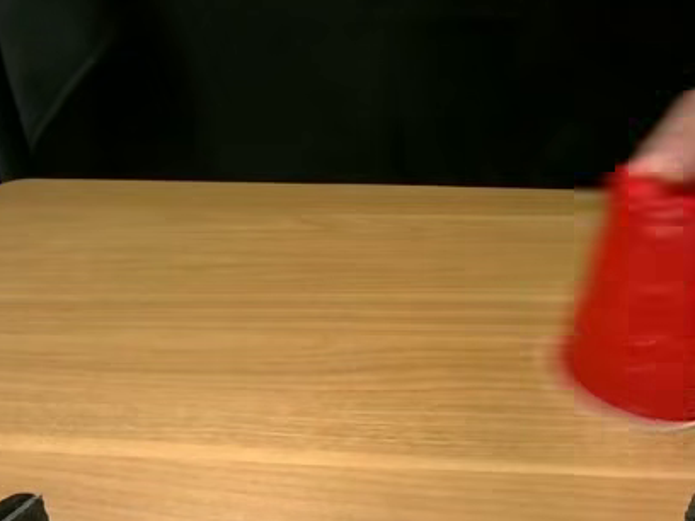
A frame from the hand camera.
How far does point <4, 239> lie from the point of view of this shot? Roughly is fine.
I'd estimate 54 cm.
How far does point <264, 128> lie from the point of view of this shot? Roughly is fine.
I'd estimate 67 cm.
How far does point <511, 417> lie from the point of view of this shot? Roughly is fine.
I'd estimate 34 cm.
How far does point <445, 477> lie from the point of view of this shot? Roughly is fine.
I'd estimate 30 cm.
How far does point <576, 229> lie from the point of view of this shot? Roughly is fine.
I'd estimate 53 cm.
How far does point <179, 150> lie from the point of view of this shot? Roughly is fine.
I'd estimate 68 cm.
